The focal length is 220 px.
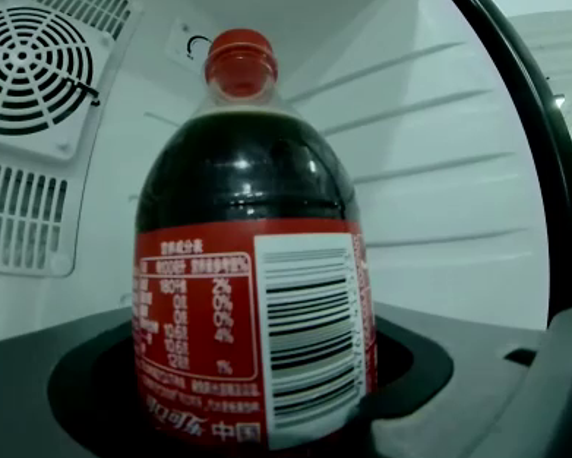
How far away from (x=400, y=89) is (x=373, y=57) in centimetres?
3.7

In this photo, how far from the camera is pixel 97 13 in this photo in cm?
7.2

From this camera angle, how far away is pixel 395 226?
0.129 m

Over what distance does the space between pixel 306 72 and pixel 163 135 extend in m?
0.132

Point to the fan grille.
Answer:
[19,75]

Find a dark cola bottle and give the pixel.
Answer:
[249,309]

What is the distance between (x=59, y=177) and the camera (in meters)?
0.079

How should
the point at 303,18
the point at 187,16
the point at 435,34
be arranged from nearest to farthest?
the point at 435,34, the point at 187,16, the point at 303,18

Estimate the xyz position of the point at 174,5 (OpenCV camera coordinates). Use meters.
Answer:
(-0.095, -0.196, 0.119)

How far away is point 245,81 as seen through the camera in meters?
0.089

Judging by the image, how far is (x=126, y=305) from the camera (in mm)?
113

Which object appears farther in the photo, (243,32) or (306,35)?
(306,35)

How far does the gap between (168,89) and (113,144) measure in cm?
6.4

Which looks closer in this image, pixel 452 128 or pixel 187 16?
pixel 452 128

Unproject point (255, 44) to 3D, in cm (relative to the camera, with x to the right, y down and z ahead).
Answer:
(-1.4, -9.6, 9.0)

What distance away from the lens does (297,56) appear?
0.168 m

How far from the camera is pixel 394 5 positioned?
11.6cm

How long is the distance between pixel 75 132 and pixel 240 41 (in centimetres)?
10.3

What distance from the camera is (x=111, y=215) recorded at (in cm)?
10.6
